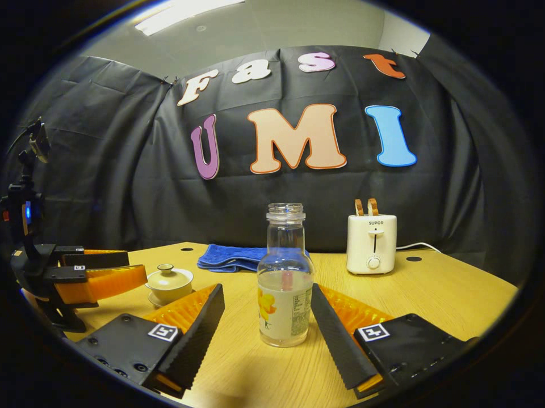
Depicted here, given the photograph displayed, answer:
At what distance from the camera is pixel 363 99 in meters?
0.567

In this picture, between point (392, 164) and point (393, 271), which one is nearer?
point (393, 271)

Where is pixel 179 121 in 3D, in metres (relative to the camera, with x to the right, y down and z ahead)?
(-0.536, -0.550, 0.842)

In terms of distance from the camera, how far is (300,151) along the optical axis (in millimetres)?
649

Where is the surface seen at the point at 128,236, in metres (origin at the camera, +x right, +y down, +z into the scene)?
(-0.711, 0.177, 0.663)

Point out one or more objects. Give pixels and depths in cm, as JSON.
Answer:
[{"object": "toaster", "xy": [372, 242], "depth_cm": 37.0}, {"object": "teacup", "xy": [170, 283], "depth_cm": 22.8}, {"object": "bottle", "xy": [285, 277], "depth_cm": 15.1}]

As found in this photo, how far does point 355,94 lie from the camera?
0.576 m

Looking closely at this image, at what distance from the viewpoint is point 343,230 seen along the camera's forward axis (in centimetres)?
61.3

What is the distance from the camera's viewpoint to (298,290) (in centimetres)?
15.0

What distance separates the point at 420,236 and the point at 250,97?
1.005m

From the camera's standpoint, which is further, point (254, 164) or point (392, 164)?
point (254, 164)

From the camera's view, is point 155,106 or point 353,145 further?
point 155,106

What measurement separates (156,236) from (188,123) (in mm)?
716

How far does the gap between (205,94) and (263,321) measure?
1167mm

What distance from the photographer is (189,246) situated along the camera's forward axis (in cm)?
73.7

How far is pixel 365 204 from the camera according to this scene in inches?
22.95

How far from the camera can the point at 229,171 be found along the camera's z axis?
0.742m

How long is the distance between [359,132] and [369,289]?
60.0 centimetres
